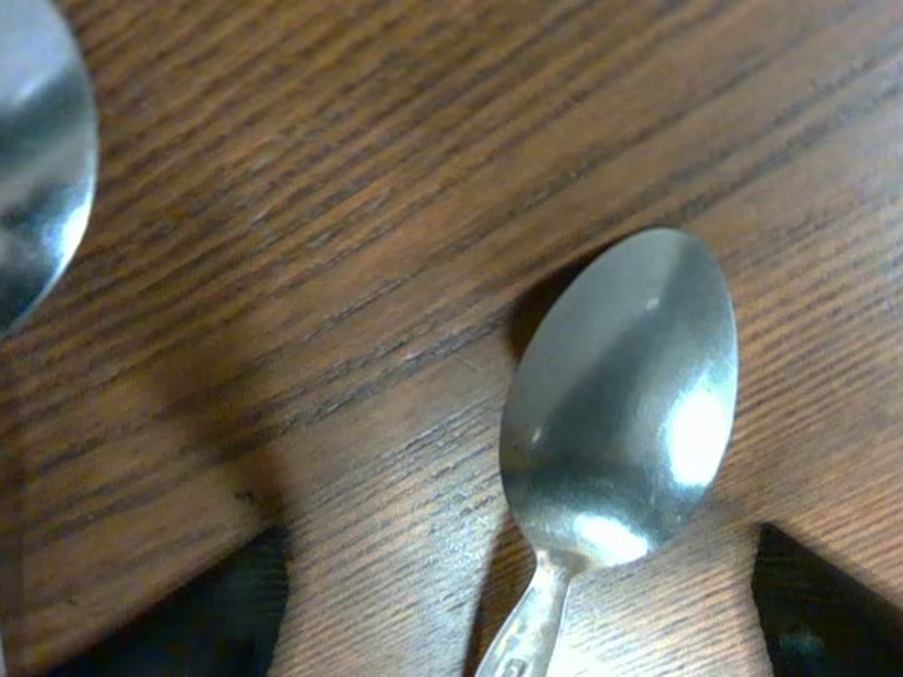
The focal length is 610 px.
- Need the left-right offset of the shiny spoon at (621, 401) wrt the fingertips.
- 1.3 cm right
- Is the metal spoon at (6, 91) positioned to the left or right of the gripper in this frame?
- left
- Up or down in the image to point at the shiny spoon at (621, 401)?
- up
- In this picture, how far from the camera is the metal spoon at (6, 91)?
- 6.8 cm
